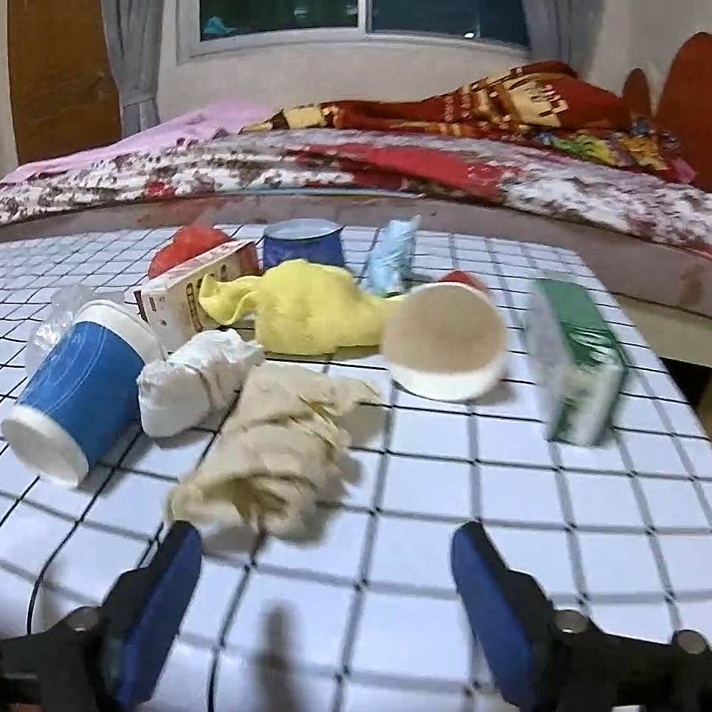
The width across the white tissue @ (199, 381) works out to 4 cm.
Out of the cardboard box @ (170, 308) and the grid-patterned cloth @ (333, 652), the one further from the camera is the cardboard box.
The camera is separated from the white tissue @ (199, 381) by 23 cm.
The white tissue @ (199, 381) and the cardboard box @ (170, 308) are 9 cm apart.
